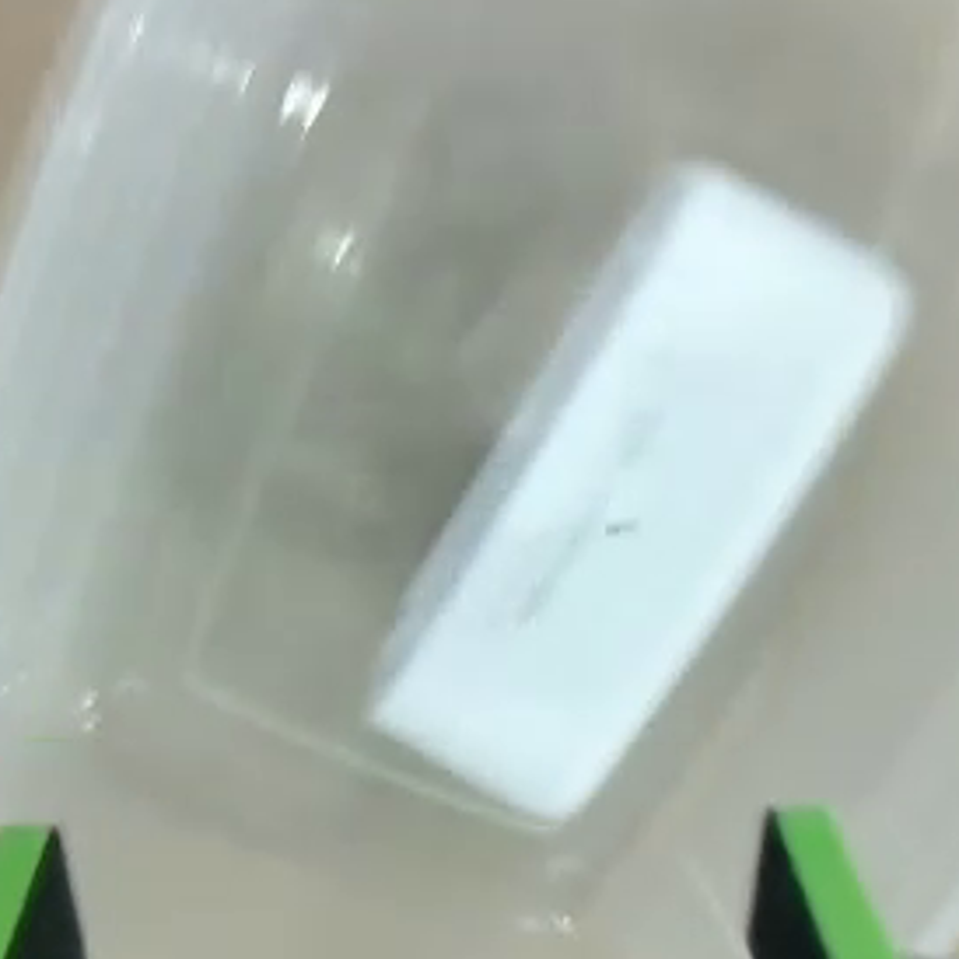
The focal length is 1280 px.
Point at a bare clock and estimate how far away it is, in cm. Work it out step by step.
Location: (652, 484)
Edge pixels: (458, 780), (806, 213)
Size in the image = sqrt((806 - 458)^2 + (780 - 213)^2) = 665 px
True size: about 13.3 cm
Depth = focal length * true size / size in the image = 1280 * 13.3 / 665 = 25.6 cm
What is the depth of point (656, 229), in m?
0.23
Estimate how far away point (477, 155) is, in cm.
29.0
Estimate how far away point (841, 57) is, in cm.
27.8
